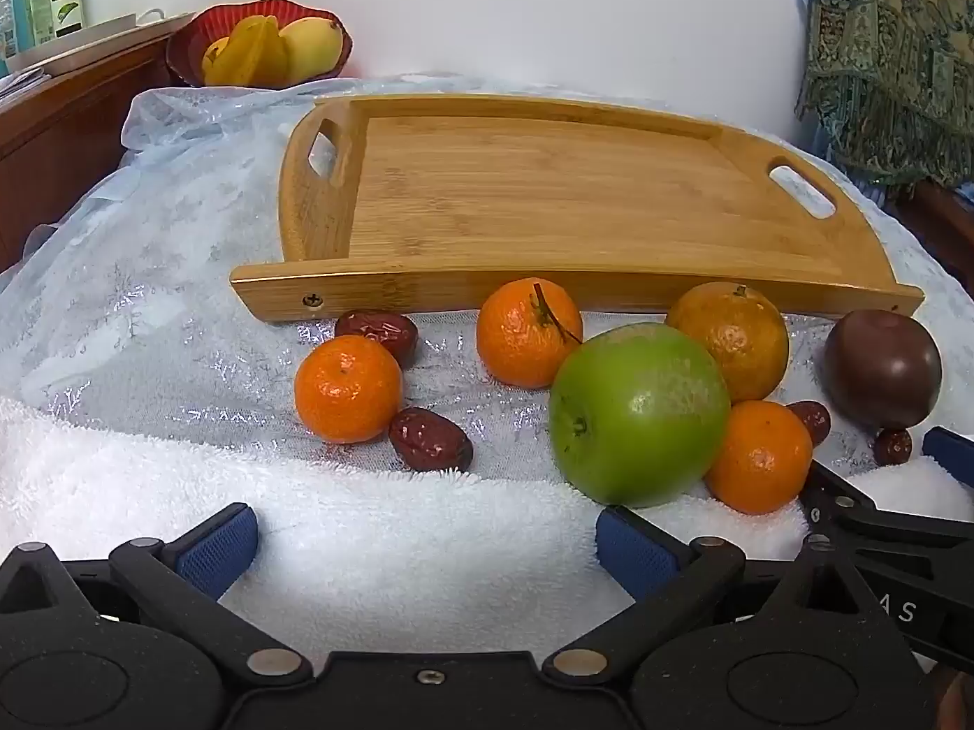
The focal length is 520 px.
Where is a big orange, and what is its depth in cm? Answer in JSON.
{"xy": [349, 381], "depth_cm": 16.4}
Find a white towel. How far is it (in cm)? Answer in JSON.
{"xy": [368, 561], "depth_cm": 13.7}
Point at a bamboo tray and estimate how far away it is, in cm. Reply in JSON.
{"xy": [446, 198], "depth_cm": 27.5}
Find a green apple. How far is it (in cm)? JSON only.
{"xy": [640, 403], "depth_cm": 13.7}
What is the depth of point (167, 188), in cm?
32.5
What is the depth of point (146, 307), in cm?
22.8
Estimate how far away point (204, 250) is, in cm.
25.9
